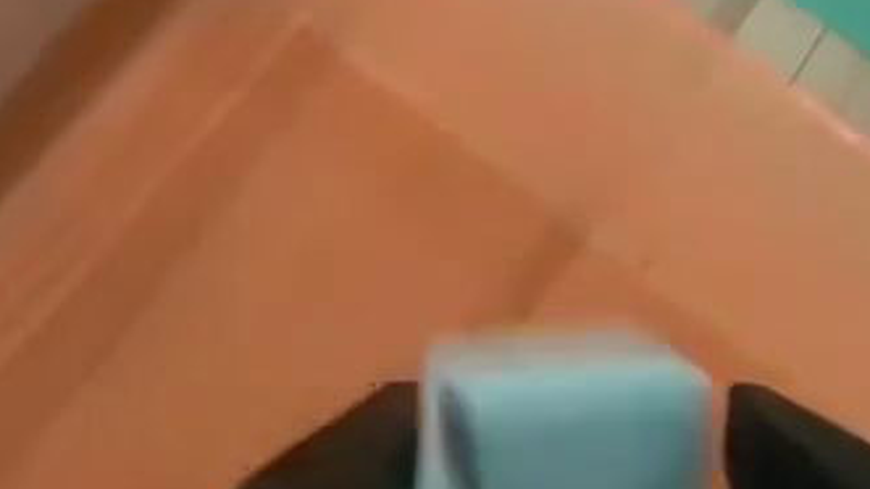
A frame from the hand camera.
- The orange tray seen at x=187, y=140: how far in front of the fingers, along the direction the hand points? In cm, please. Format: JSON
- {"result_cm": 6.5}
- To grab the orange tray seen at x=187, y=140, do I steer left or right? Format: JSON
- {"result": "left"}
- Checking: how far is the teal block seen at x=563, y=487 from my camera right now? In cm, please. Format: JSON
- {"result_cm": 10.0}
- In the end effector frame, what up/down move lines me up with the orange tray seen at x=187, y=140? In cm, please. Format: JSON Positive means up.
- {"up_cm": 2.5}
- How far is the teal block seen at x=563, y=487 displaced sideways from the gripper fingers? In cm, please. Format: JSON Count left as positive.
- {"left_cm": 0.4}
